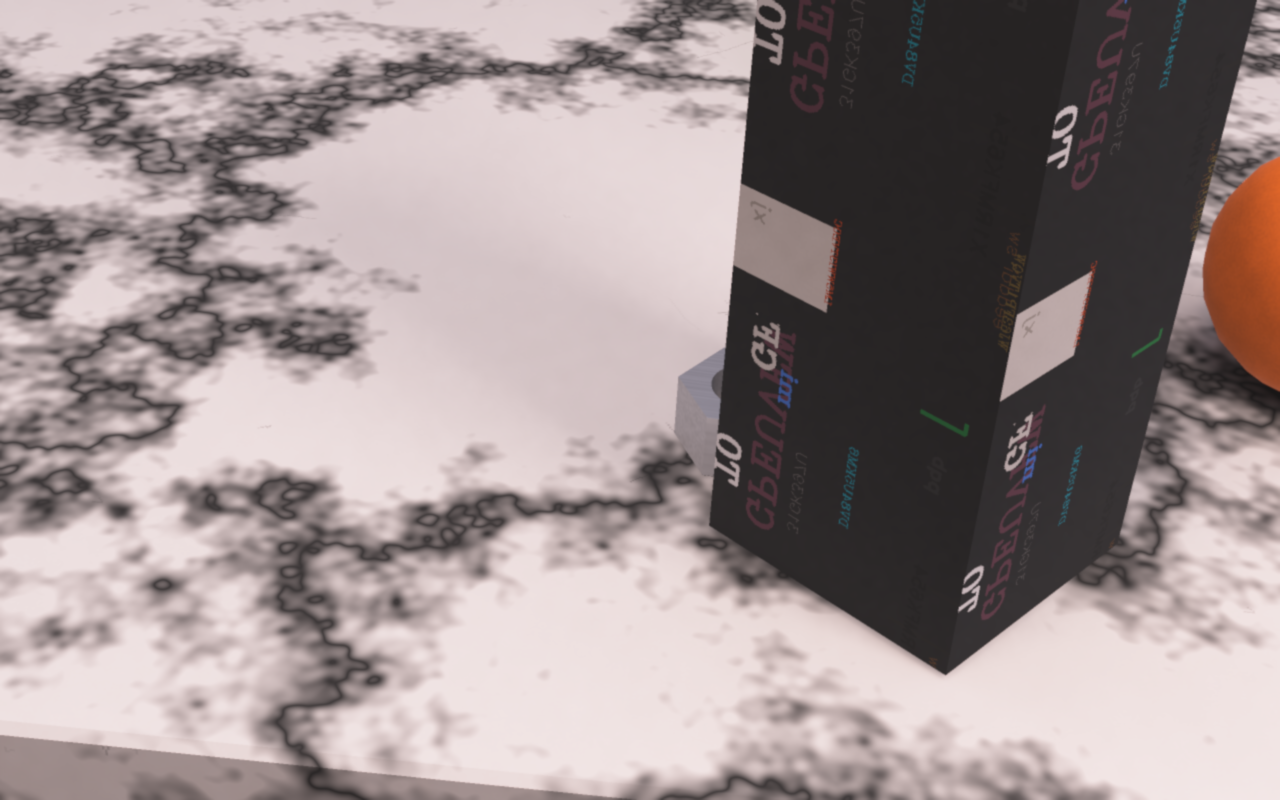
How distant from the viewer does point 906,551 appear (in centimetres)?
36.2

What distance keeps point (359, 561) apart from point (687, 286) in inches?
5.88

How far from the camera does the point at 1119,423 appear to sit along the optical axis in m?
0.38

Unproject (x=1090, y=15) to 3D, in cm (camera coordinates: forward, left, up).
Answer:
(29.1, -7.5, 6.4)

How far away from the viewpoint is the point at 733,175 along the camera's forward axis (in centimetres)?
56.0

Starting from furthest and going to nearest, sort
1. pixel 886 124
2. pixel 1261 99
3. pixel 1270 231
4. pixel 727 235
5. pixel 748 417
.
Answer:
pixel 1261 99 → pixel 727 235 → pixel 1270 231 → pixel 748 417 → pixel 886 124

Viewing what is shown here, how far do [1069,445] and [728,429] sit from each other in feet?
0.24

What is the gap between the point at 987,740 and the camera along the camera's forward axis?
1.160 feet

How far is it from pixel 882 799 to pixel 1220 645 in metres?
0.09

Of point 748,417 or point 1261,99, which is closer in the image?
point 748,417

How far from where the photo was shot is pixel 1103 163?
0.32 meters

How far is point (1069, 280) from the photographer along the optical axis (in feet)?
1.08

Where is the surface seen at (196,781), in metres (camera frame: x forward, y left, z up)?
(0.346, 0.087, -0.075)

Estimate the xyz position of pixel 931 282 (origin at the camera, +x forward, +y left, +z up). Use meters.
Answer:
(0.331, -0.055, 0.022)

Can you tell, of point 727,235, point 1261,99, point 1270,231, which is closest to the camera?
point 1270,231

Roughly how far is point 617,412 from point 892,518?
0.10 metres

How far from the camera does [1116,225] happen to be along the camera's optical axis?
333mm

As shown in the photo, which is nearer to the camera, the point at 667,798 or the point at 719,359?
the point at 667,798

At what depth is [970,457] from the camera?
340mm

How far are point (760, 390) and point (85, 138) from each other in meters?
0.28

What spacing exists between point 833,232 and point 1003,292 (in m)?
0.04

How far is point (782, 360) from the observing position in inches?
14.49
